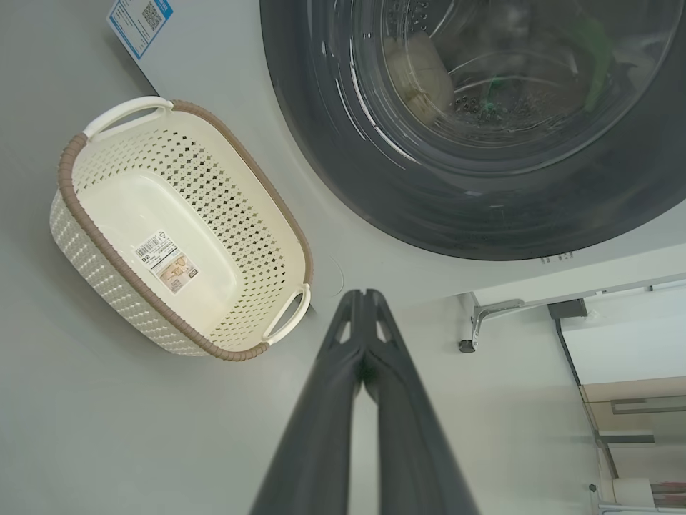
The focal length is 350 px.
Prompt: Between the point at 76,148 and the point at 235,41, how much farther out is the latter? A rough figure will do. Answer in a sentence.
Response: My estimate is 101 mm.

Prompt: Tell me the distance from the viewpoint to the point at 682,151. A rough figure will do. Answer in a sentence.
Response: The depth is 290 mm.

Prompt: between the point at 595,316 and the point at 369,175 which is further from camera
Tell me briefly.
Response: Probably the point at 595,316.

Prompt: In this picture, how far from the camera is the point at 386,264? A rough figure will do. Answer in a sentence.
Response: The point at 386,264 sits about 533 mm away.

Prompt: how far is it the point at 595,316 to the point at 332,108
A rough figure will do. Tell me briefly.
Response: Looks like 3835 mm.

